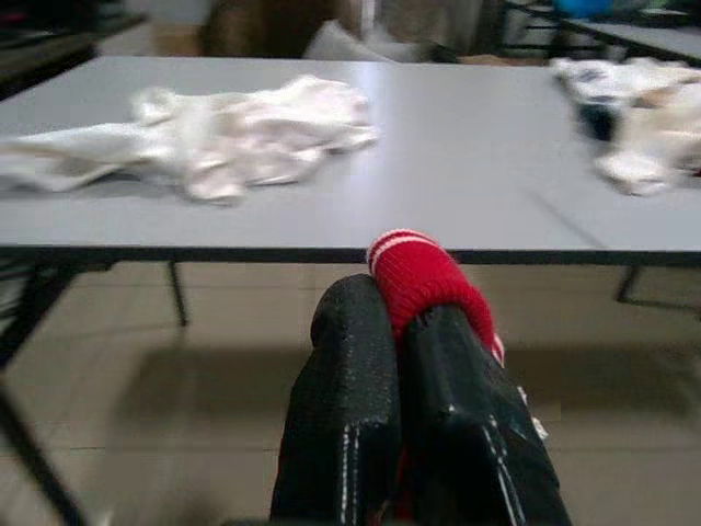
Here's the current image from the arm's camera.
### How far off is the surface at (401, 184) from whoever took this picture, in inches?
~17.2 inches

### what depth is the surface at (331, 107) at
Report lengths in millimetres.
~533 millimetres

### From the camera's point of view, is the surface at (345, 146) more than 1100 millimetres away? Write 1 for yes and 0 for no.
0

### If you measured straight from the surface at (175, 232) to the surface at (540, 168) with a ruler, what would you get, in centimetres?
~37.1 centimetres

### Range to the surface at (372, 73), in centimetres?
~85.1 centimetres

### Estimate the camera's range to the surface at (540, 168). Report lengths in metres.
~0.479 metres

